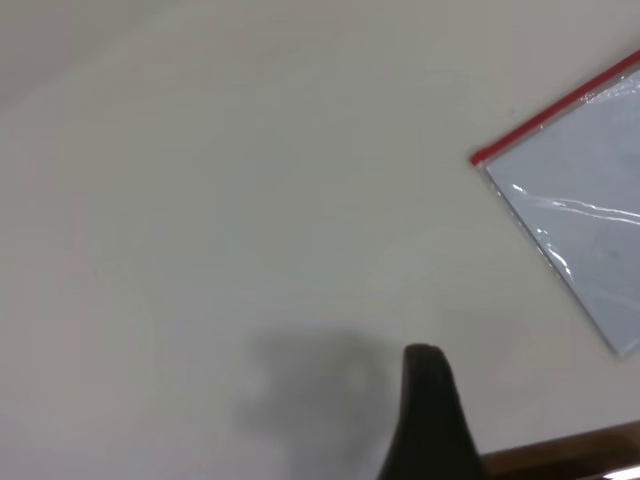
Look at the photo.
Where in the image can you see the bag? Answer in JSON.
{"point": [585, 215]}
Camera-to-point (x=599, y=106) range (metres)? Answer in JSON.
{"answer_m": 0.607}
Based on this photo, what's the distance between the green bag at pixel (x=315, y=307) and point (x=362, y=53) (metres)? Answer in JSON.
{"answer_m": null}
